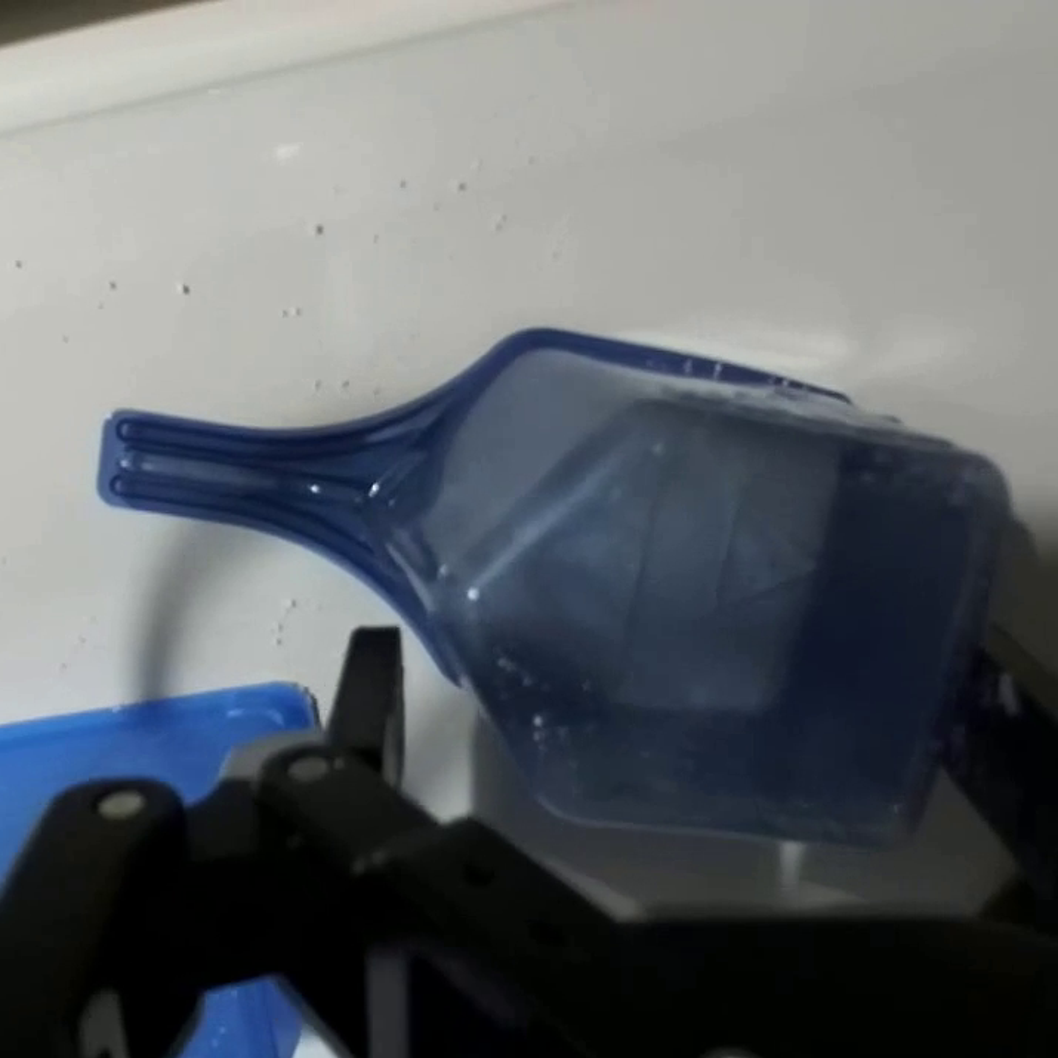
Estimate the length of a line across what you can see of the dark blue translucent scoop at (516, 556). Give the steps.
Real size ≈ 13.6 cm
Edges: (101, 449), (965, 673)
Size in the image = √((965 − 101)² + (673 − 449)²) = 893 px
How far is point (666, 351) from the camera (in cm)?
19.1
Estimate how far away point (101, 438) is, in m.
0.182
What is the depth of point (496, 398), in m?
0.176
